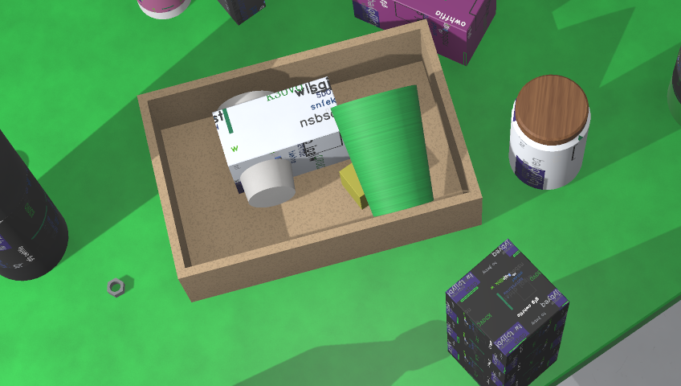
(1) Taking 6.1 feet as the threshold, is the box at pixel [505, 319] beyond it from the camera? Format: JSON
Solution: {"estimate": false}
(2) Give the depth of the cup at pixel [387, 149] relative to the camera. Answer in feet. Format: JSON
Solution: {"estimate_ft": 4.6}
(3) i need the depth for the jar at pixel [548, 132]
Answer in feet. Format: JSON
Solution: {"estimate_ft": 4.5}
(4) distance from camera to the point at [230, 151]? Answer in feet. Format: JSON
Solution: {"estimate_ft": 4.8}
